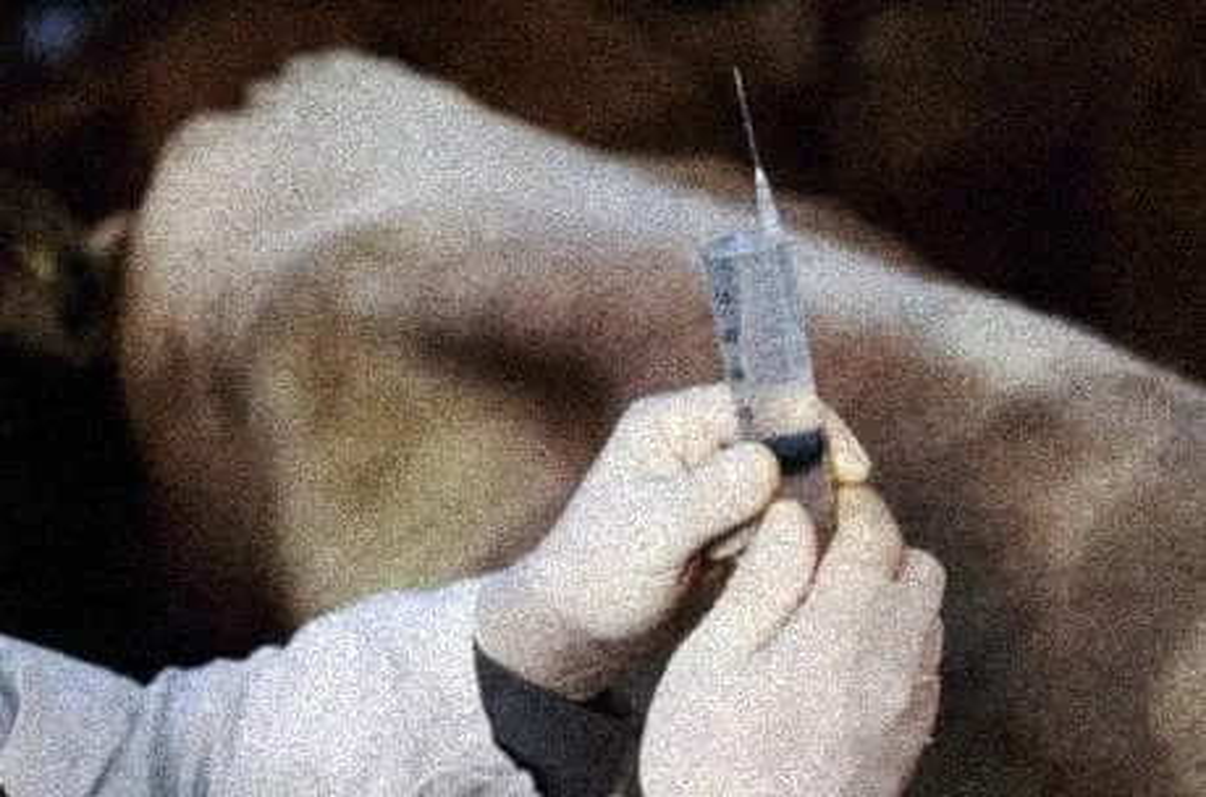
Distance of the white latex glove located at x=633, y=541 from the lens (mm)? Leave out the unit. 748
